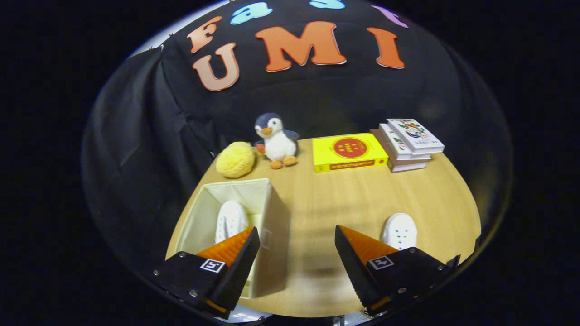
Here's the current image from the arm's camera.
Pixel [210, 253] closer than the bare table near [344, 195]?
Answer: yes
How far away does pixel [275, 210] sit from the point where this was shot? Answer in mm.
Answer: The camera is 292 millimetres from pixel [275, 210].
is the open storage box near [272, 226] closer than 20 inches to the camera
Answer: yes
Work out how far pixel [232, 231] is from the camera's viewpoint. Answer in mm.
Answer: 286 millimetres.
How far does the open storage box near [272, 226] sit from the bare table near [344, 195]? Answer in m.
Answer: 0.247 metres
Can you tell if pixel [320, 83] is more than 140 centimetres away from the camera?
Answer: no
